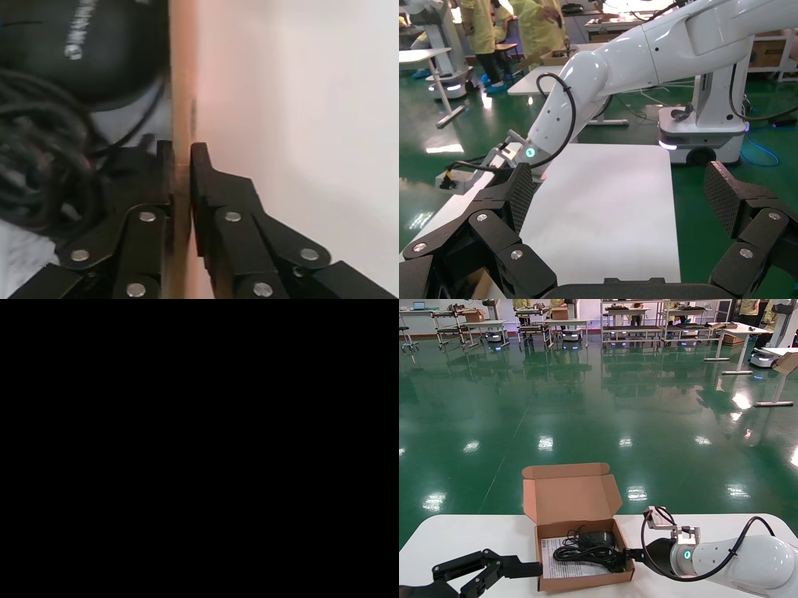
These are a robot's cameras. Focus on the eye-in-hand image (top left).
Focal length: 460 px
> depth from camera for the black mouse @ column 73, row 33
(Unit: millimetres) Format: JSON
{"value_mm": 185}
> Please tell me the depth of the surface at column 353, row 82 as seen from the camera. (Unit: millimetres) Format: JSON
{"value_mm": 189}
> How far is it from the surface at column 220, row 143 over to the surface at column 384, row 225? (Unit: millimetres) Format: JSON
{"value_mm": 70}
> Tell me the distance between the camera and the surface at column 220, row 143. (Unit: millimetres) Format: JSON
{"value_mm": 196}
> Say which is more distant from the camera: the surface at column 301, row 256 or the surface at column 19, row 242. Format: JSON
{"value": "surface at column 19, row 242"}
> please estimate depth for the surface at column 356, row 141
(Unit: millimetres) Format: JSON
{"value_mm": 183}
